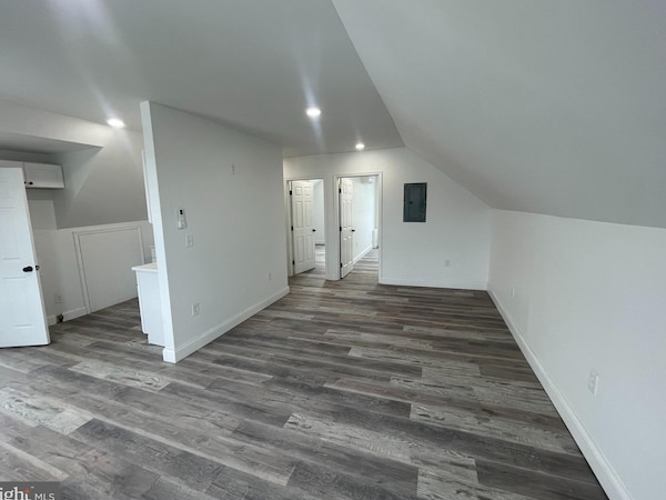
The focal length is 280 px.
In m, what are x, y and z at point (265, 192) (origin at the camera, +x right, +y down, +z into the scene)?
(-1.00, -0.86, 4.06)

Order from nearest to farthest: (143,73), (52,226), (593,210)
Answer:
(593,210), (143,73), (52,226)

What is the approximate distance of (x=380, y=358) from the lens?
8.93ft

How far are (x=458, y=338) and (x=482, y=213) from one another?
93.9 inches

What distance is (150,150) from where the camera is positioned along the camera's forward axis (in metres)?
2.43

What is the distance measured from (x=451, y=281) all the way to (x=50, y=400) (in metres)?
5.09

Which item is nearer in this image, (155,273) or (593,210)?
(593,210)

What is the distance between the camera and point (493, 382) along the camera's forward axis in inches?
91.7

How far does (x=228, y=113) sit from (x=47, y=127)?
6.13 ft

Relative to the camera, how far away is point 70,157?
11.2 ft

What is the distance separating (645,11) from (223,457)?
2.38m

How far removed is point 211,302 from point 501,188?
10.7ft

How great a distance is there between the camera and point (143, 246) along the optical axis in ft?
15.5

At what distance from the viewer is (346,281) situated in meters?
5.38

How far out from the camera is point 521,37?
0.75 meters

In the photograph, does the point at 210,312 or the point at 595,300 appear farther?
the point at 210,312

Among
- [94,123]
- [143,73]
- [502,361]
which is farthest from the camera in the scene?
[94,123]

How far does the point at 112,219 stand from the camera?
4.21 meters

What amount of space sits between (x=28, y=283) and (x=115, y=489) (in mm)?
2846

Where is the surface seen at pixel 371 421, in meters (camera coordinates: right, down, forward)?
(0.26, 1.18, 1.94)

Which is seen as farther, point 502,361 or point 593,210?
point 502,361

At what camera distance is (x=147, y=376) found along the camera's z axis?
2.49 m

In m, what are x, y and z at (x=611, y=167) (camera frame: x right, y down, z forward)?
(1.03, -0.31, 1.04)
